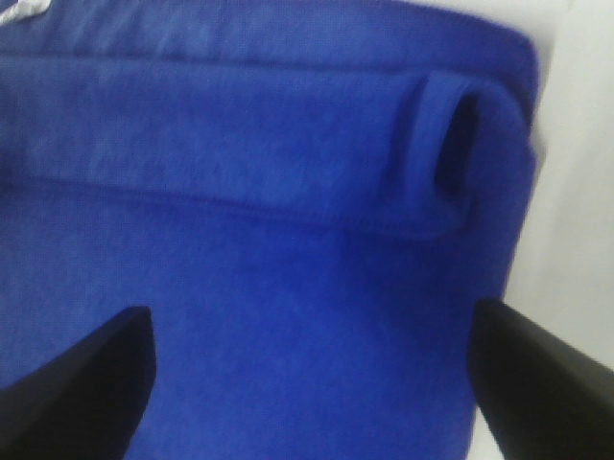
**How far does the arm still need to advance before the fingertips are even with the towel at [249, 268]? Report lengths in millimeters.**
80

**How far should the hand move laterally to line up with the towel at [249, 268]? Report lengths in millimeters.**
left by 23

